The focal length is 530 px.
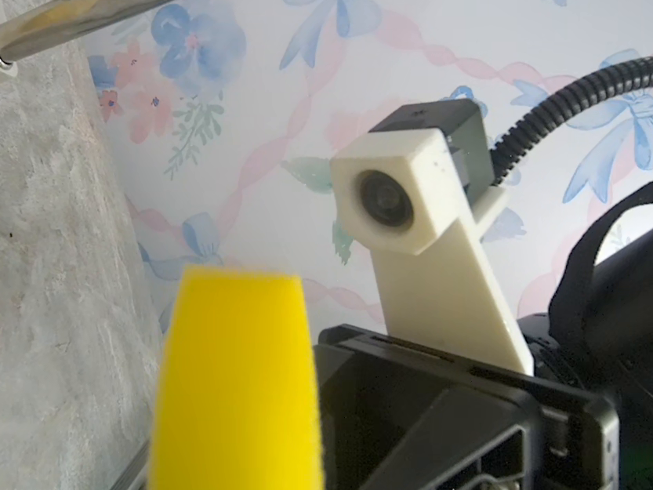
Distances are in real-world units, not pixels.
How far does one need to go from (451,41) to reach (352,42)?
0.428 feet

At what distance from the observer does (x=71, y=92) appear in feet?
1.88

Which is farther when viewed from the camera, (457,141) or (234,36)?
(234,36)

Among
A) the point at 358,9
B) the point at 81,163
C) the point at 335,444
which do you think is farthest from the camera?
the point at 358,9

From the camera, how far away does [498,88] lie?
0.72 metres

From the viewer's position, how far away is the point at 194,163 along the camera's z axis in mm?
737

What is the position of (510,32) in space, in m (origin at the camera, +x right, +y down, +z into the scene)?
(0.236, -0.264, 0.721)

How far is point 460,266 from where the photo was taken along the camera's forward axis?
0.18m

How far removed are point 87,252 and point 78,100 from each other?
19.1 cm

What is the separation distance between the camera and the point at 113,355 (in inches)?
20.86

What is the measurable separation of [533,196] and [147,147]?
527 millimetres

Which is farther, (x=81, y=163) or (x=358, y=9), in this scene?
(x=358, y=9)

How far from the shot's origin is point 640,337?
0.22 metres

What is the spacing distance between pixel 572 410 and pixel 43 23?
34.7 centimetres

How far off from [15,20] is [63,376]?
10.75 inches

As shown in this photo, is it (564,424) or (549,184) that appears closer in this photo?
(564,424)

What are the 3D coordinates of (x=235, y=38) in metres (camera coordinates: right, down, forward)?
(-0.133, -0.280, 0.728)

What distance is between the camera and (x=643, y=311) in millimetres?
220

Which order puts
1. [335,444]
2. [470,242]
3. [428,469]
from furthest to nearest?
[335,444], [470,242], [428,469]

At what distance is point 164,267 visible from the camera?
746 mm

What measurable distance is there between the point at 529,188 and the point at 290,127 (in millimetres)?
317

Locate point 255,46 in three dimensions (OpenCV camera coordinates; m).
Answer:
(-0.103, -0.267, 0.728)

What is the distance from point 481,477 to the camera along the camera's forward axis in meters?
0.15
